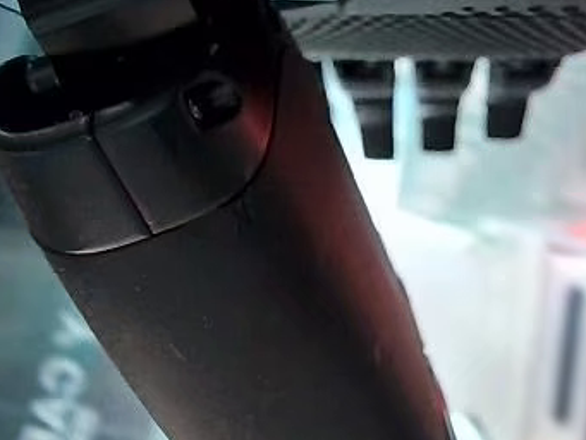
Operator: Where along the depth axis is point (263,18), counting from the camera (inches)? Return JSON.
Robot: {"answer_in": 2.4}
Operator: Compute the depth of point (71,282) in camera coordinates. [inches] Return JSON.
Robot: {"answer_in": 2.7}
Operator: Based on this photo, what's the distance between point (397,313) and point (210,428) (inches)? Return JSON.
Robot: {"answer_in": 1.2}
Operator: Next, the distance between point (71,282) and point (284,308). [inches] Return JSON.
Robot: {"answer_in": 1.0}
Operator: How far away from the viewer does point (210,428) sit (inches)? Return JSON.
Robot: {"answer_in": 3.0}
Operator: I'm wondering how far point (150,148) is from point (263,18). [inches] Return JSON.
Robot: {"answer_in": 0.8}
Operator: Looking at this photo, what's the depth of point (150,148) (inches)? Return JSON.
Robot: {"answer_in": 2.3}
